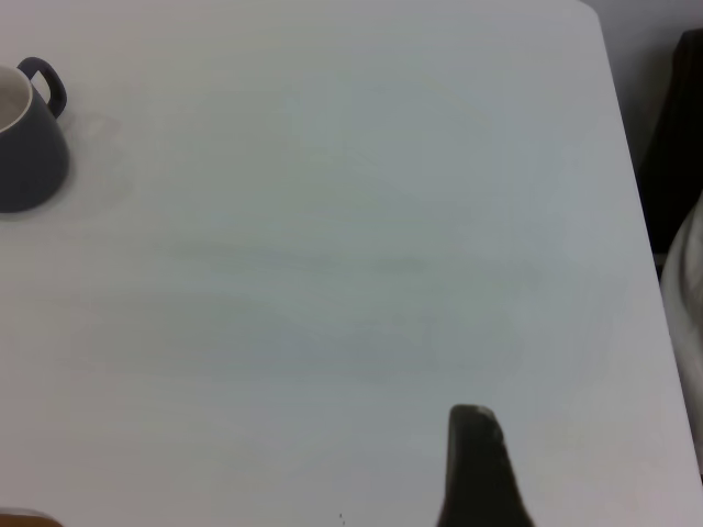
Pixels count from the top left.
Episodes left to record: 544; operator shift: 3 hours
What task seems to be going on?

It's unclear, but the gripper may be about to move something on the white table.

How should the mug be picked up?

By its handle, keeping it upright.

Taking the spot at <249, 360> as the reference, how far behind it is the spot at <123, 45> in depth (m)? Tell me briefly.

by 0.142 m

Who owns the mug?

I can't tell from the photo who owns it.

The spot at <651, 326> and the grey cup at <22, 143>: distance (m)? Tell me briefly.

Estimated: 0.476 m.

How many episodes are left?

544 episodes

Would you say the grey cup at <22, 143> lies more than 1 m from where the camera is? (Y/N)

N

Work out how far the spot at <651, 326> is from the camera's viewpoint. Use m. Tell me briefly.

The camera is 0.500 m from the spot at <651, 326>.

